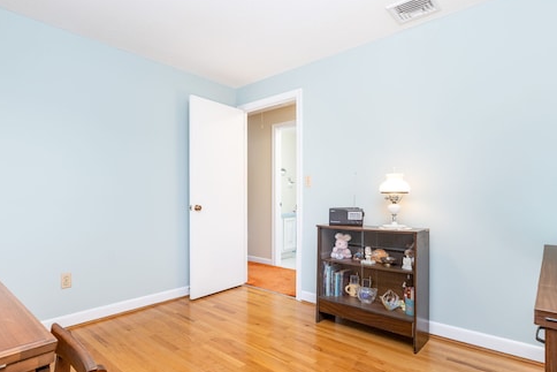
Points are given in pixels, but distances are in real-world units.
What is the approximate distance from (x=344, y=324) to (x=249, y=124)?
3.41 meters

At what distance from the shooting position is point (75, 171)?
2.40 metres

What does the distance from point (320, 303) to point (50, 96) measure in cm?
268

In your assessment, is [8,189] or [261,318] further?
[261,318]

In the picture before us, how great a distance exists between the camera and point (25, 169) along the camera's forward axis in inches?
84.0

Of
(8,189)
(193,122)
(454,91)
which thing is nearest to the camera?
(8,189)

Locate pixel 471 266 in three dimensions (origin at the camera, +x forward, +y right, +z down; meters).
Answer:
(2.35, 1.33, 0.57)

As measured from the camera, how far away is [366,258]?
103 inches

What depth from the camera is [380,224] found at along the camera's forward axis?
271 centimetres

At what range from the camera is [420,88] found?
2.58 m

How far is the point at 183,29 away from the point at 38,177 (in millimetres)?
1576

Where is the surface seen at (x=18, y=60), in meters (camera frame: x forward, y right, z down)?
(2.13, -1.85, -0.89)

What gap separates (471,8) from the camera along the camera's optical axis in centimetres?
239

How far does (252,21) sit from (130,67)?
1.20 metres

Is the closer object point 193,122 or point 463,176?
point 463,176

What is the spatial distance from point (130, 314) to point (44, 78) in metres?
2.02

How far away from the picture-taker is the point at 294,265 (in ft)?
15.9

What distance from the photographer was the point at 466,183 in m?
2.37

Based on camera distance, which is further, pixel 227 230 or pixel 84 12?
pixel 227 230

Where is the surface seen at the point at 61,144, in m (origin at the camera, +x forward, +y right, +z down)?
(2.33, -1.69, -0.32)

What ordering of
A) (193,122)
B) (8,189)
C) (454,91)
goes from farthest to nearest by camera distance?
(193,122), (454,91), (8,189)

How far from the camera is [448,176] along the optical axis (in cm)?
244

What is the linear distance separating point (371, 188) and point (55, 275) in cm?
262
